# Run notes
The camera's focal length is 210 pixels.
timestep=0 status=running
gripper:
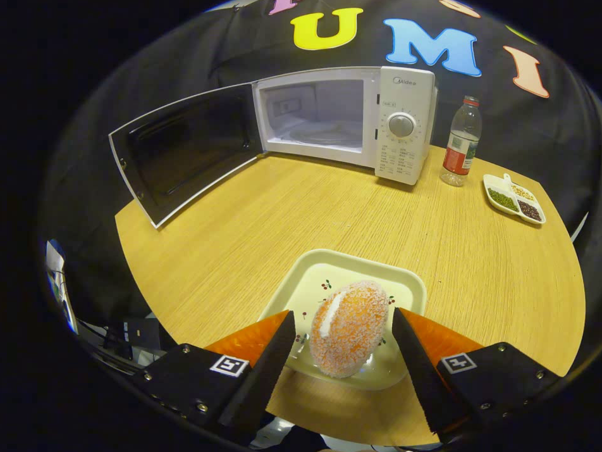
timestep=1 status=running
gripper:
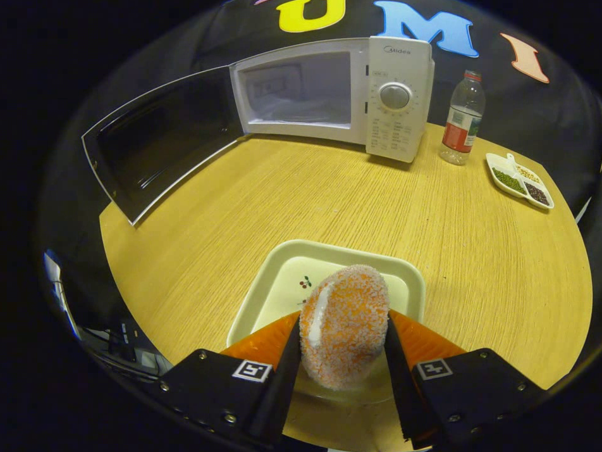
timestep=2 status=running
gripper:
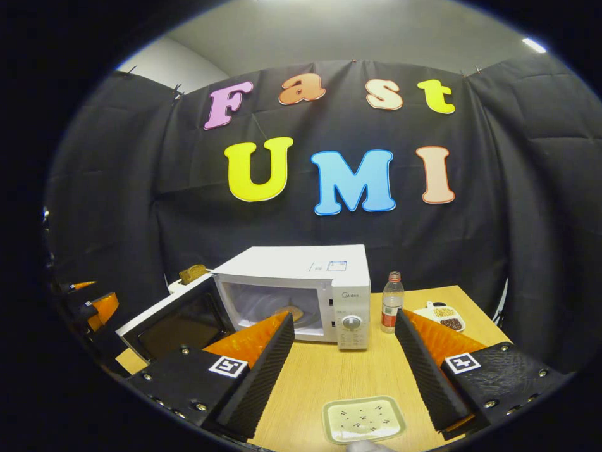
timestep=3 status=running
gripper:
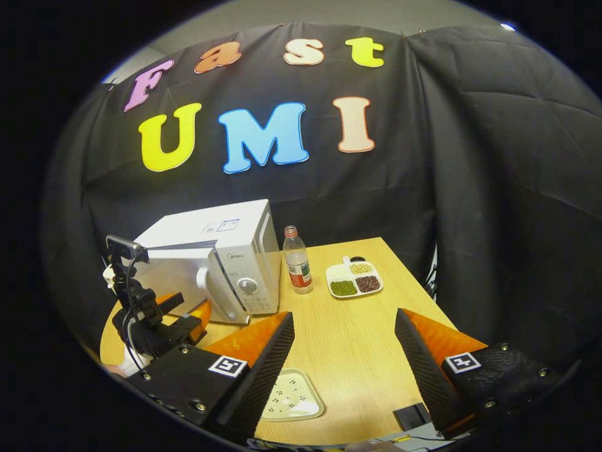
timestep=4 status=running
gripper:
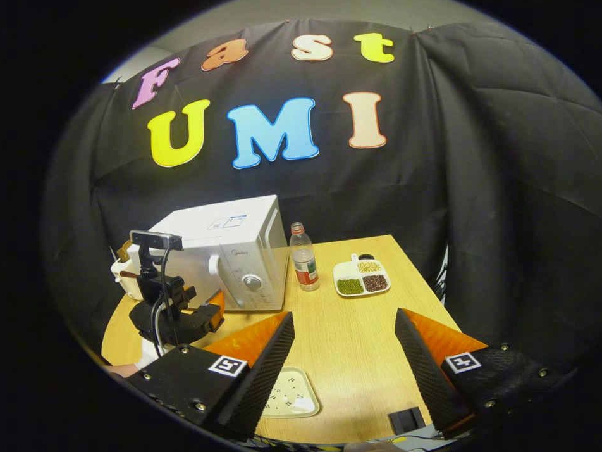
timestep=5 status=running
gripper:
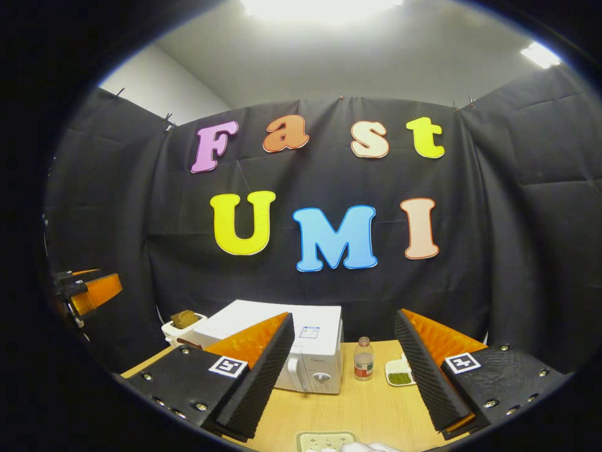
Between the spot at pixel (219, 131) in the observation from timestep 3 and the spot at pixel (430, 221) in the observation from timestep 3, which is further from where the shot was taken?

The spot at pixel (430, 221) in the observation from timestep 3.

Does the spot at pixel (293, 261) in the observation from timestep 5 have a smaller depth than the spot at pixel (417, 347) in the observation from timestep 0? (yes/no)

No.

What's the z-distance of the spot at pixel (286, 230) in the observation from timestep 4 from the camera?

0.848 meters.

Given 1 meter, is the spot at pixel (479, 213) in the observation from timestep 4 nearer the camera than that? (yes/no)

Yes.

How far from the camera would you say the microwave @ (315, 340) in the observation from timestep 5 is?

0.422 meters.

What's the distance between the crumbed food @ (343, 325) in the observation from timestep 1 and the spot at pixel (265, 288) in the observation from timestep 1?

0.095 meters.

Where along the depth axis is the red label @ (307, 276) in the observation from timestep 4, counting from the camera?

0.520 meters.

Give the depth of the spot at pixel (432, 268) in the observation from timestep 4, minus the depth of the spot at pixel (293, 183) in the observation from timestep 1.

0.617 meters.

